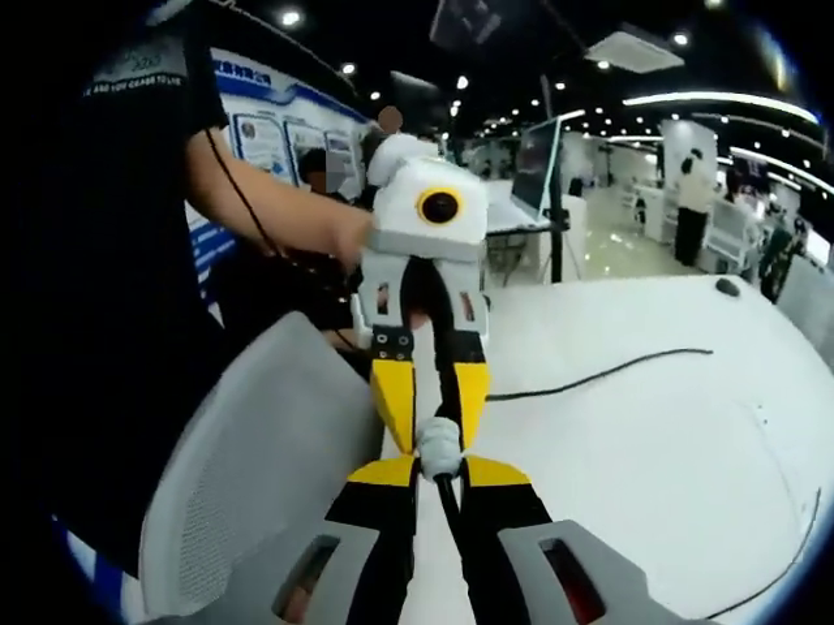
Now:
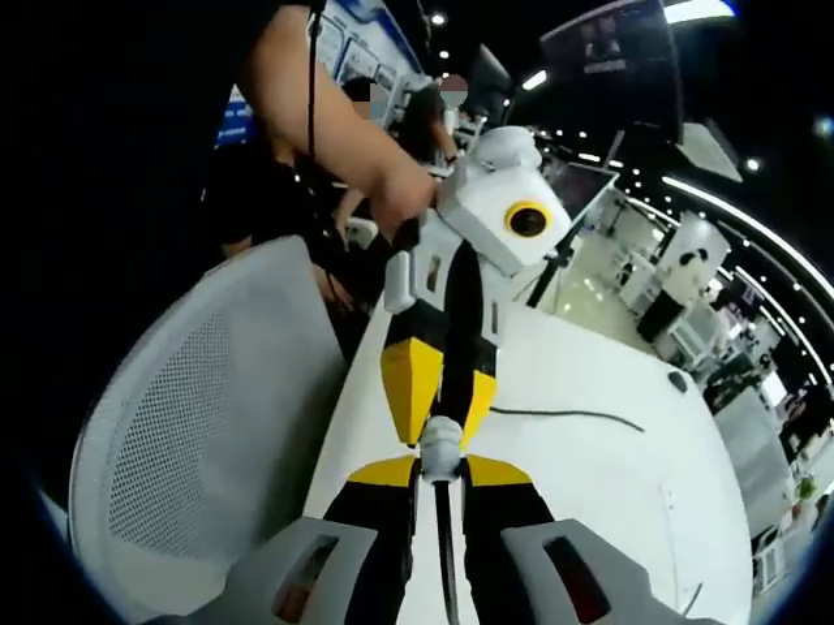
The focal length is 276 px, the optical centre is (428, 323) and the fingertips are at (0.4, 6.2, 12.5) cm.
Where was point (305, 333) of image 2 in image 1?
[333, 387]
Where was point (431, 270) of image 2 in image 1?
[381, 296]
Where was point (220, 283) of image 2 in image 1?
[239, 373]
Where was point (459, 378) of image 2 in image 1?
[449, 376]
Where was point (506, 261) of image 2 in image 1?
[454, 250]
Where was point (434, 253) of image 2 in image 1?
[380, 281]
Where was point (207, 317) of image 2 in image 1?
[236, 405]
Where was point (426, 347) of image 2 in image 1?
[389, 362]
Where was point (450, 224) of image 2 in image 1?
[382, 250]
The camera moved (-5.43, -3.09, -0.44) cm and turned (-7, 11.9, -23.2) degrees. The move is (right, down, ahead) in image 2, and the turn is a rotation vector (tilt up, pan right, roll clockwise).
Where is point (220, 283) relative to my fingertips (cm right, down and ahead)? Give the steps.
In image 1: (239, 373)
Lens distortion: large, but it has little effect on this depth
With the camera's turn undone = (239, 373) rotated by (7, -11.9, 23.2) degrees = (141, 239)
Shift in x = 141 − 220 = -79 px
Pixels from centre = 141 − 428 = -287 px
Depth = (focal length × move right − pixels from centre × move ahead) ÷ shift = (276 × (-5.43) − (-287) × (-0.44)) ÷ (-79) = (-1498.68 − 126.28) ÷ (-79) = -1624.96 ÷ (-79) = 20.6 cm
Right of the camera ≈ -19.8 cm
Down from the camera ≈ -3.9 cm
Offset = (right, down, depth) − fingertips = (-19.8, -3.9, 20.6) − (0.4, 6.2, 12.5) = (-20.2, -10.1, 8.1) cm
Would closing now pinch that exact spot? no
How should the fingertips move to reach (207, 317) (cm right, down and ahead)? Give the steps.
In image 1: (236, 405)
Lens distortion: too large to triangulate
Estimated depth ≈ 18.6 cm
Right of the camera ≈ -19.5 cm
Down from the camera ≈ -0.6 cm
Offset = (right, down, depth) − fingertips = (-19.5, -0.6, 18.6) − (0.4, 6.2, 12.5) = (-19.9, -6.8, 6.1) cm
Would closing now pinch that exact spot? no
